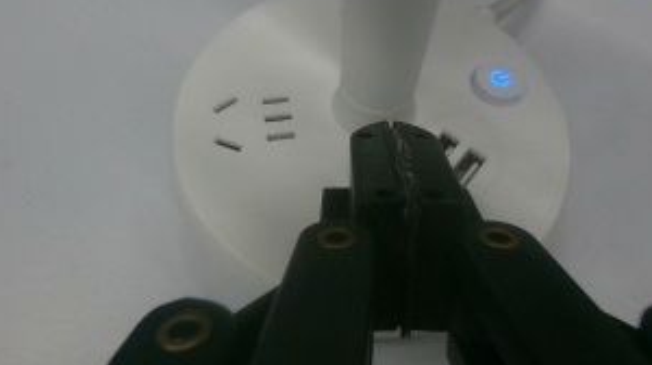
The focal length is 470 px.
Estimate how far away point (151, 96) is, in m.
0.17
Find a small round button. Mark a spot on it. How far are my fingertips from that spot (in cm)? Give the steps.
Where the fingertips would meet: pixel (380, 166), depth: about 11.2 cm
Small round button: pixel (498, 83), depth: about 14.4 cm
Ahead = object depth - fingertip depth = 14.4 - 11.2 = 3.2 cm
Right of the fingertips: about 3.9 cm
Down from the fingertips: about -2.3 cm
Straight-line distance = sqrt(ahead^2 + right^2 + down^2) = sqrt(3.2^2 + 3.9^2 + (-2.3)^2) = 5.5 cm
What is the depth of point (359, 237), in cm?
7.2
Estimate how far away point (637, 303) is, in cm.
14.1
